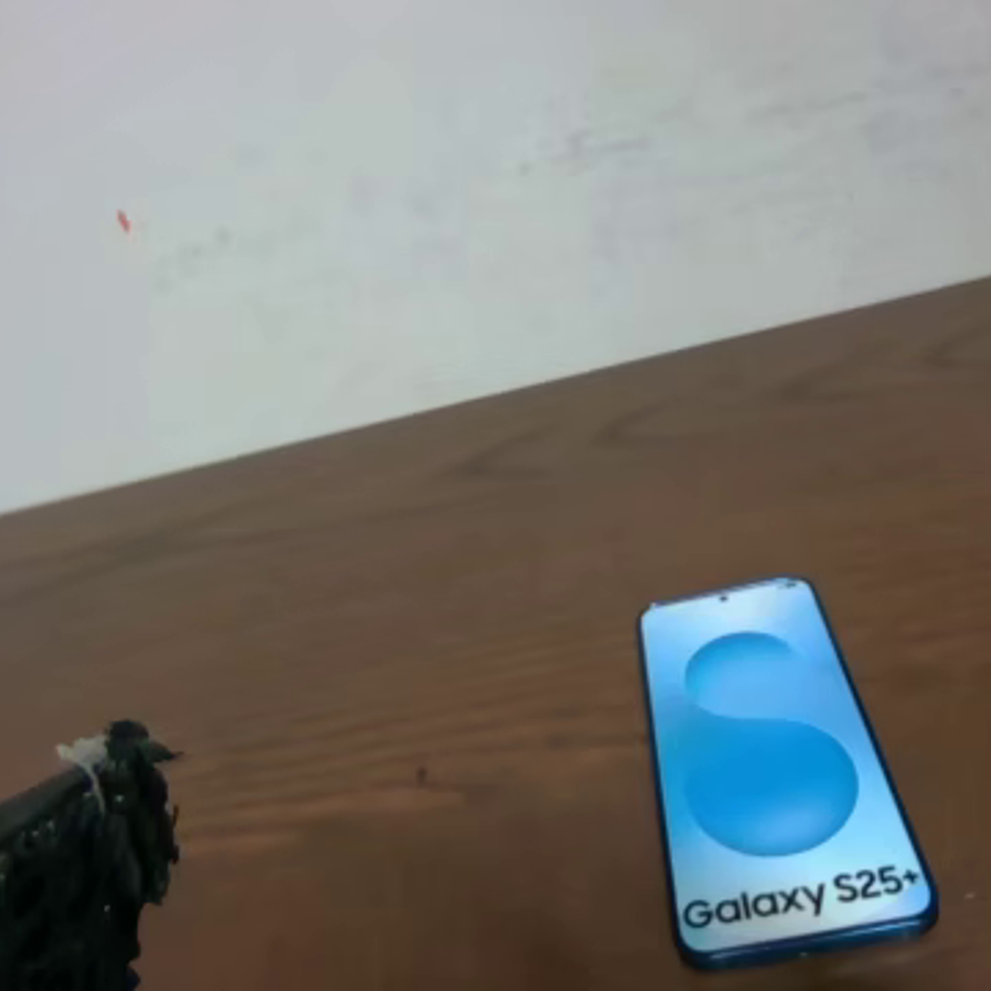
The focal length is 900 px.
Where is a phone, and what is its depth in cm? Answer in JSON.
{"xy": [799, 876], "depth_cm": 26.0}
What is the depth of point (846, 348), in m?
0.569
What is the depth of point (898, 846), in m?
0.261
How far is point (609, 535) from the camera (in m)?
0.442
